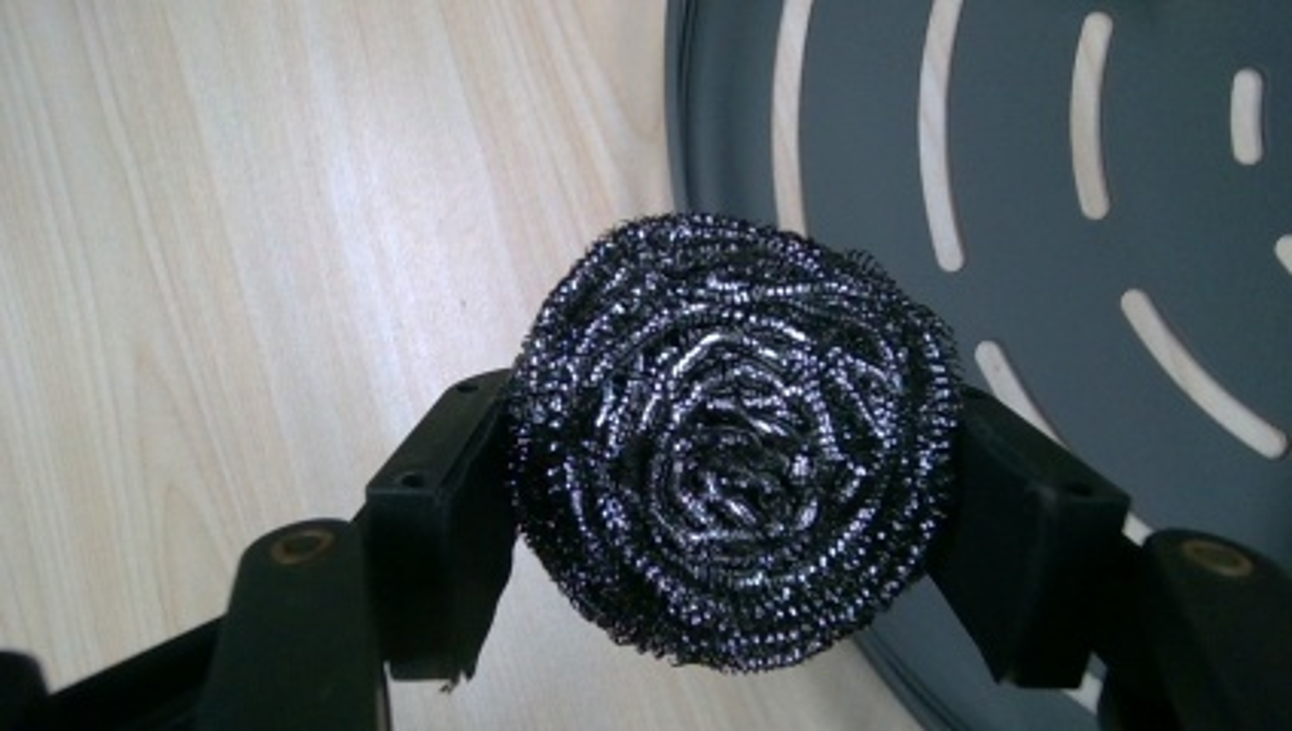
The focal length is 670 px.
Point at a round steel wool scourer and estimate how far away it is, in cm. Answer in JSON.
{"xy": [732, 397], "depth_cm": 6.4}
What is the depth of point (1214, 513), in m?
0.172
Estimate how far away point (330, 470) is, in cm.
19.4
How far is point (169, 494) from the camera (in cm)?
19.8
